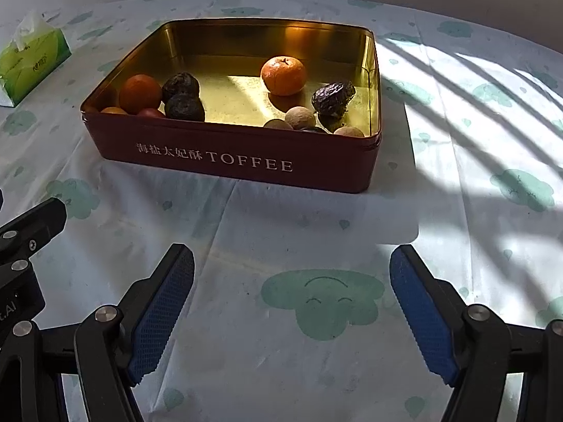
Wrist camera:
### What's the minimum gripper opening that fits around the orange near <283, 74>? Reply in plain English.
Edge to edge, the orange near <283, 74> spans 4.2cm.

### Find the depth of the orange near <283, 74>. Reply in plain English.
The orange near <283, 74> sits 27.6cm from the camera.

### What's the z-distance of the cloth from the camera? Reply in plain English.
The cloth is at a depth of 22.9cm.

